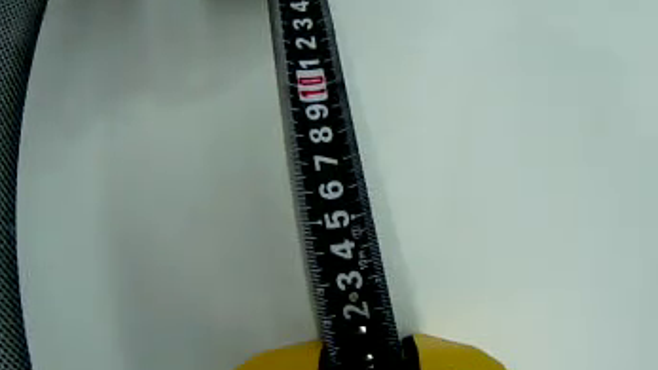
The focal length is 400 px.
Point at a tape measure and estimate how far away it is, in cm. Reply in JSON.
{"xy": [347, 277], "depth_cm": 11.8}
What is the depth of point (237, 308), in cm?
13.0
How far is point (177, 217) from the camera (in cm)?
14.2
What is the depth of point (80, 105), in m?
0.163
